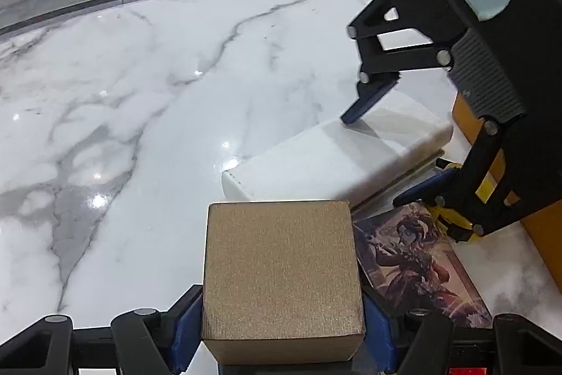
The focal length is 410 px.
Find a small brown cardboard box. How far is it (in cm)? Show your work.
Location: (280, 274)
Endpoints: (203, 284), (358, 281)
Size in the image = √((358 - 203)² + (284 - 281)²) = 155 px
Actual size ≈ 5.3 cm
Distance from the camera = focal length × actual size / size in the image = 410 × 5.3 / 155 = 14.0 cm
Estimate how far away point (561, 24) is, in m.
0.097
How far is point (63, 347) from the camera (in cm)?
7.4
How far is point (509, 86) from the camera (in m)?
0.149
